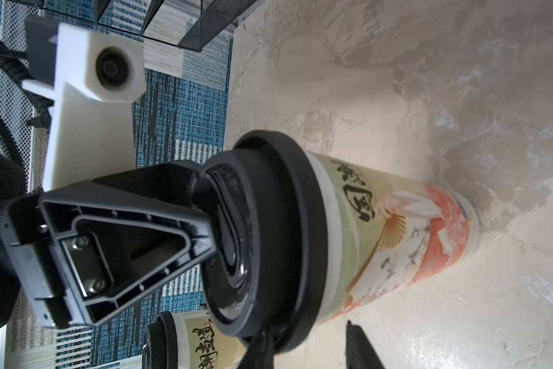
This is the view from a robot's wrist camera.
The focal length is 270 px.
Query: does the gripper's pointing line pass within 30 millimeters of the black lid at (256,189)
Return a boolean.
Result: False
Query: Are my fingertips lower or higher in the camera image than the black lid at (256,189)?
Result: Lower
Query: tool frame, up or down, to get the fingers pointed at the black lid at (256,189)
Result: Up
